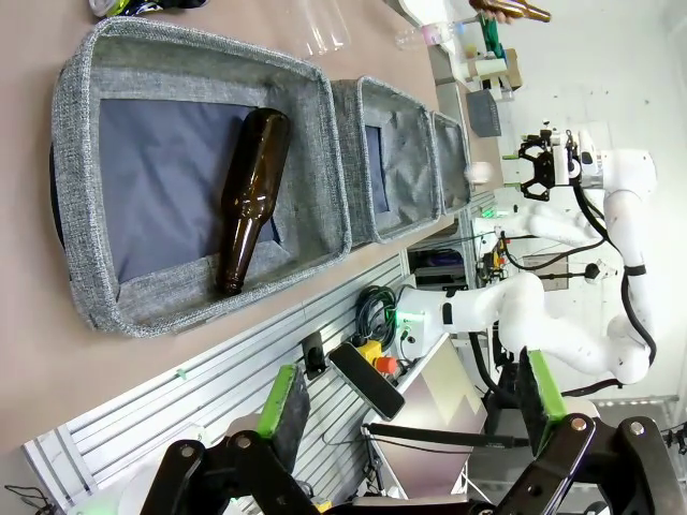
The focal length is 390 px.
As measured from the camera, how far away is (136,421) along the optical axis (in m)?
0.419

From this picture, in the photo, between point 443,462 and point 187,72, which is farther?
point 443,462

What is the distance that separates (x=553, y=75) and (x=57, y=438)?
3641 millimetres

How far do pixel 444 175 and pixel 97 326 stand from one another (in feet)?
3.013

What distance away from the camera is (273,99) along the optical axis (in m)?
0.430

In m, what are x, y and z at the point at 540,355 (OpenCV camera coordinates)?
(0.068, 0.032, 0.121)

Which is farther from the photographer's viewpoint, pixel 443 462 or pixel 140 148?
pixel 443 462

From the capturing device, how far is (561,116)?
2.752m

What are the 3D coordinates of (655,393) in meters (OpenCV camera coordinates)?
(3.003, 1.253, 2.736)

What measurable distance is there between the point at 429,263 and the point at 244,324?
6.809 feet

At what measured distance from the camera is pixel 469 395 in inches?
49.42

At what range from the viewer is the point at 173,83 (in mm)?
318

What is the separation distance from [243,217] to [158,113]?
0.423ft

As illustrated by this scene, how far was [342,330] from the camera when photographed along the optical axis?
844mm

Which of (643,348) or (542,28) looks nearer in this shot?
(643,348)

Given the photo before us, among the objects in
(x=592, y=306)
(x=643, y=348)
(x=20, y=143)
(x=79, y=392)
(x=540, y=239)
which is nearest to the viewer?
(x=20, y=143)

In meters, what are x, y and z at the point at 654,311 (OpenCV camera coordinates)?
(0.662, 0.103, 0.638)

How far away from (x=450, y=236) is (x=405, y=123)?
143.9cm

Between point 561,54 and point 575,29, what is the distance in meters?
0.281

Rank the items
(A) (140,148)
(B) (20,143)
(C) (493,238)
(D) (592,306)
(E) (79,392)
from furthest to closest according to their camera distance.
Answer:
(D) (592,306), (C) (493,238), (A) (140,148), (E) (79,392), (B) (20,143)

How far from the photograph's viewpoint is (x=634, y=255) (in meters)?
0.639

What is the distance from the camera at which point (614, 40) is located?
2283 mm

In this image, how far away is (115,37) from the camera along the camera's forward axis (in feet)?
0.679
